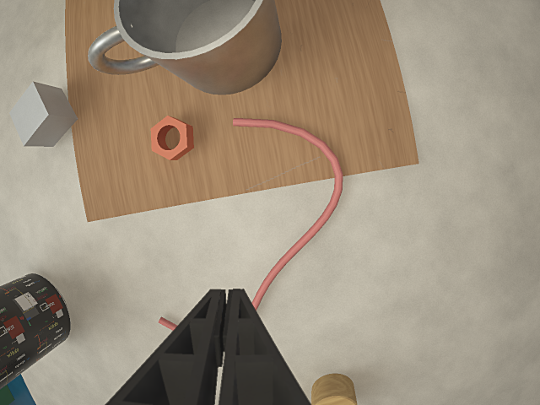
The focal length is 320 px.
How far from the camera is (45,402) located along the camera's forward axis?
273 millimetres

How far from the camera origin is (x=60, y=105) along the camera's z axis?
0.205 m

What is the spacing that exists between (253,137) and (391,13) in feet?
0.438

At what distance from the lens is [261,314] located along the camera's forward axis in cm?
22.5

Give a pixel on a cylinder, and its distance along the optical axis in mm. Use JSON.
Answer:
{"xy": [333, 391], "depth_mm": 203}

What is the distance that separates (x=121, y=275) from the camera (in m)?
0.234

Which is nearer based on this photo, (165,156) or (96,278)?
(165,156)

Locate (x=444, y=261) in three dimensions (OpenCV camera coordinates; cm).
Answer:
(12.5, 4.2, 20.6)

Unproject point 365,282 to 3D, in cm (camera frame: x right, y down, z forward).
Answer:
(6.7, 5.5, 21.4)

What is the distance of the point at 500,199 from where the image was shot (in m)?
0.196

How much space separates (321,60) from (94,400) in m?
0.378

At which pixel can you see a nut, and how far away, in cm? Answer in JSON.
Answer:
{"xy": [161, 135], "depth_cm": 20.7}

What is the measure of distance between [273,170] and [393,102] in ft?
0.302

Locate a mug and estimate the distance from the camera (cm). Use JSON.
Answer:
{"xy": [191, 31], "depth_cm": 19.9}

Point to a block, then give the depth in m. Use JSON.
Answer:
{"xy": [42, 116], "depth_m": 0.186}

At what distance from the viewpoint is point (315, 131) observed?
0.667ft

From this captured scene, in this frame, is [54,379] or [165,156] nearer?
[165,156]

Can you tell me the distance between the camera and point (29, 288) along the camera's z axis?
0.215m

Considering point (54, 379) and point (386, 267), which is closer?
point (386, 267)

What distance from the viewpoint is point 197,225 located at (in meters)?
0.221

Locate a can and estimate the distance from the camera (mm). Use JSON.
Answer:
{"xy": [4, 332], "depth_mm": 166}

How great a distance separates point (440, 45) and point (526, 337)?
254 mm
